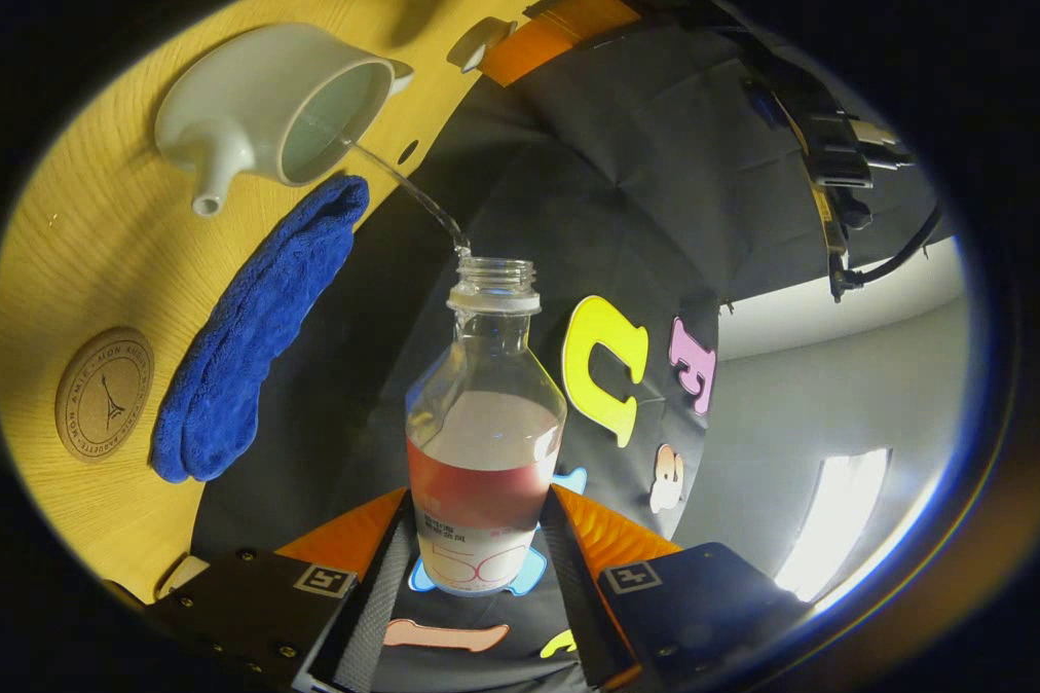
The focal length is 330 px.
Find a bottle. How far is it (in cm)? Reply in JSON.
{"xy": [485, 402], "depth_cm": 10.0}
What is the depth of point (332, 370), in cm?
45.5
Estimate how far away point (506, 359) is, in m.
0.10
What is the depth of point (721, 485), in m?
1.72
